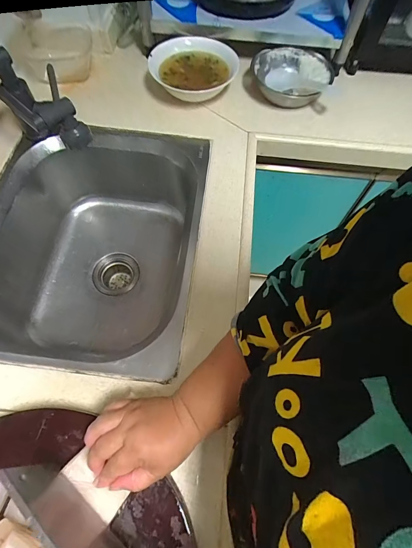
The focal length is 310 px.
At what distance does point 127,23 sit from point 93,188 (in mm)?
425

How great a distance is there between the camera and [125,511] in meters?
0.341

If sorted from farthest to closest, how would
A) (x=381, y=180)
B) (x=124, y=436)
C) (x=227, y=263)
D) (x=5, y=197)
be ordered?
(x=381, y=180), (x=5, y=197), (x=227, y=263), (x=124, y=436)

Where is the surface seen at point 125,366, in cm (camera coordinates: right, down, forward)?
(-12.0, 13.7, 45.5)

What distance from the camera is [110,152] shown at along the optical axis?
69.1cm

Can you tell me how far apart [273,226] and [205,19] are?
1.834ft

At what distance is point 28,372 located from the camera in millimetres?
447

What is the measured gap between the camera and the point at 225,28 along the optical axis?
0.753 metres

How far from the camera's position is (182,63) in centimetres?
73.8

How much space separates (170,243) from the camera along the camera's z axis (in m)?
0.750

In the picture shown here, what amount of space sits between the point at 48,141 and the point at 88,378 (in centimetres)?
50.6

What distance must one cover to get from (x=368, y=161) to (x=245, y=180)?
0.313m

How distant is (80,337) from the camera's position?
2.213 ft

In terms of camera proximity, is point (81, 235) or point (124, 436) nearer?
point (124, 436)

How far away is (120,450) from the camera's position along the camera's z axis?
0.318 metres

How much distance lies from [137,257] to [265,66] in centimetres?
56.0

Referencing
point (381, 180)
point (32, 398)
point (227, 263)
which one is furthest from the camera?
point (381, 180)

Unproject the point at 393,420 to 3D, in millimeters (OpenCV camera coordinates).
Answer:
(95, 74, 155)

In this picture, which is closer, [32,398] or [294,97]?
[32,398]

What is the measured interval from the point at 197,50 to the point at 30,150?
452 mm

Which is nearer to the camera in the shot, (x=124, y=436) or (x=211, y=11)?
(x=124, y=436)

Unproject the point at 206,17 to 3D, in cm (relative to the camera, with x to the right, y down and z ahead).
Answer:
(0.2, -63.3, 76.0)

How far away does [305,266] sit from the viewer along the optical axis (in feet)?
1.025
